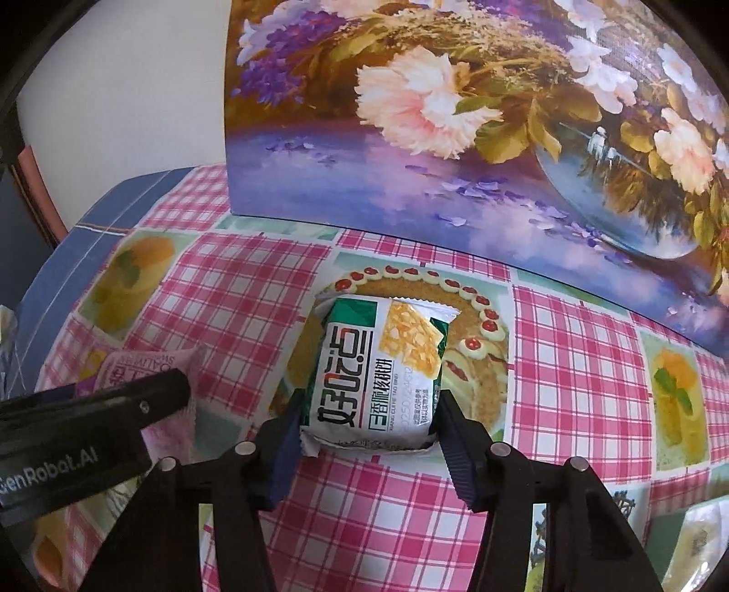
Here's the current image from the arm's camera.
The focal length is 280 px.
the pink packet at (146, 364) z distance from camera	11 cm.
the large flower painting at (456, 137) z distance from camera	14 cm.
camera range to point (579, 257)	15 cm.
which farther point (384, 207) vs point (524, 130)	Point (384, 207).
point (149, 395) depth from viewpoint	8 cm.
distance point (459, 432) to the pink packet at (146, 364)	14 cm.
camera-nearest of point (459, 432) and point (161, 211)	Point (459, 432).
